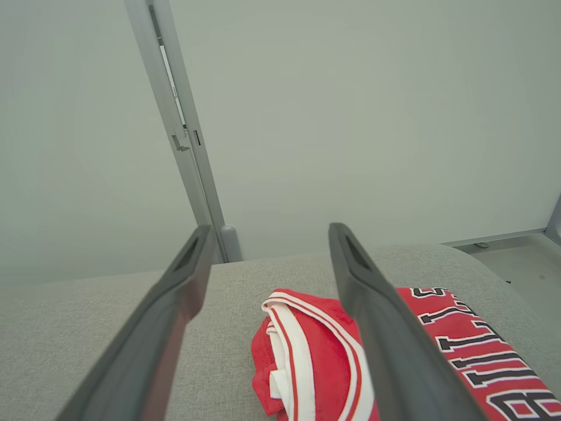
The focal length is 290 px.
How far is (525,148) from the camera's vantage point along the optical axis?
2.351 feet

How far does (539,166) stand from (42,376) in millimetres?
1058

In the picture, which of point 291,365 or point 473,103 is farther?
point 473,103

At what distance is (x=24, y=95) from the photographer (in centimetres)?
53.1

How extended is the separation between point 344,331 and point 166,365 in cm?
21.5

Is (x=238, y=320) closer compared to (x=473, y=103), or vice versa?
(x=238, y=320)

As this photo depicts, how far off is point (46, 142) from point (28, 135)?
0.04 metres

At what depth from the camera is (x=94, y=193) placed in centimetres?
65.1

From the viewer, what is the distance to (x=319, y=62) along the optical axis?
1.898ft

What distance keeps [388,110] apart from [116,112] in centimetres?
58.1

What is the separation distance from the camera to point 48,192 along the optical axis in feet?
2.09

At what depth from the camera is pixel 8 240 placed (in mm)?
686

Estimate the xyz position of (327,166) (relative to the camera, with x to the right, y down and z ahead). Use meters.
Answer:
(0.110, -0.104, 0.690)

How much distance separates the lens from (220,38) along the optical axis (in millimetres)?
538

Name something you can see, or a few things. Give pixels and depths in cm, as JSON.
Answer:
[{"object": "garment", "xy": [319, 362], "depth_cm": 23.0}]

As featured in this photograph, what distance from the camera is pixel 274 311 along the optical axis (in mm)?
279

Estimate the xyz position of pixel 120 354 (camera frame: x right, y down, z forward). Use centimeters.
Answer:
(-3.4, 3.0, 5.8)

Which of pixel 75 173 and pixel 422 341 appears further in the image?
pixel 75 173
